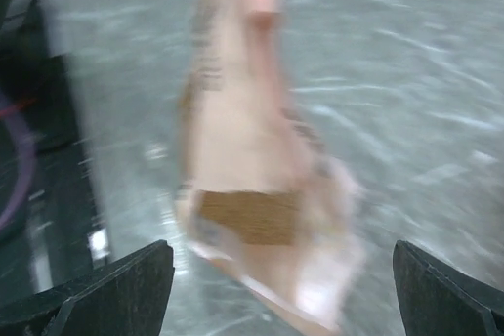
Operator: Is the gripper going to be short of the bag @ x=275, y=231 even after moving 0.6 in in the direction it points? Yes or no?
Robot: Yes.
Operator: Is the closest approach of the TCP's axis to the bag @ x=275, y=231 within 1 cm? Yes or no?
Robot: No.
